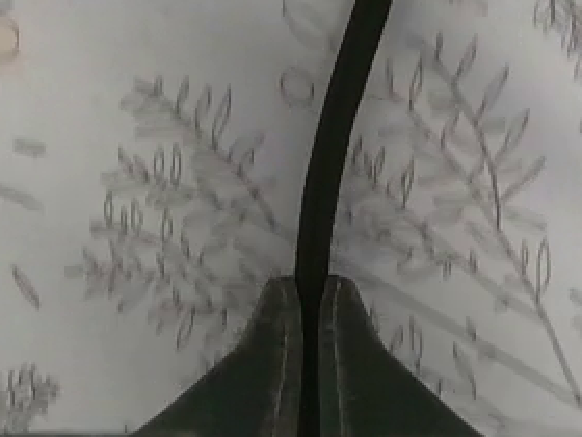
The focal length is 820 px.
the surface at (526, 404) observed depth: 154 mm
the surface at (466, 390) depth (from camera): 154 mm
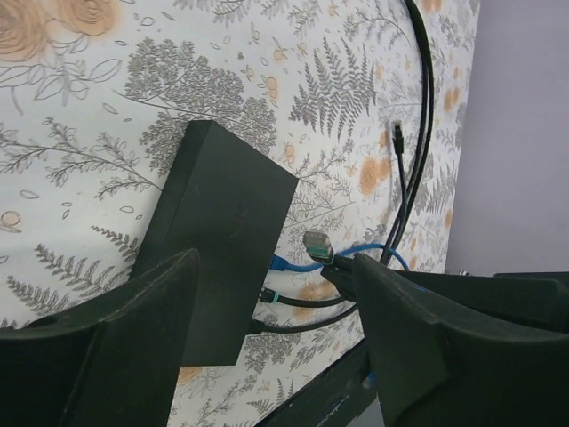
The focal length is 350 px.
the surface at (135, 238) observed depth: 221 mm
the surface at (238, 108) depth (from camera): 264 mm
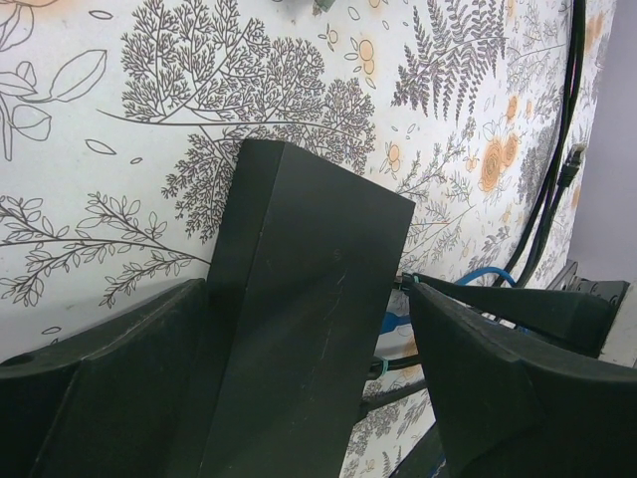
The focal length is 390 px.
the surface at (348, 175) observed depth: 164 mm
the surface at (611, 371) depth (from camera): 67 mm
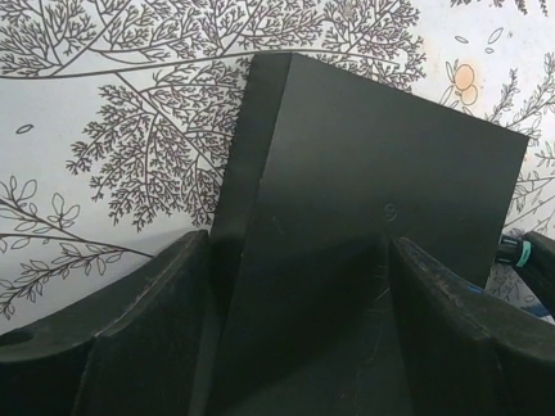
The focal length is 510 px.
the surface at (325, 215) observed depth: 145 mm
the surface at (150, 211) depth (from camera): 145 mm
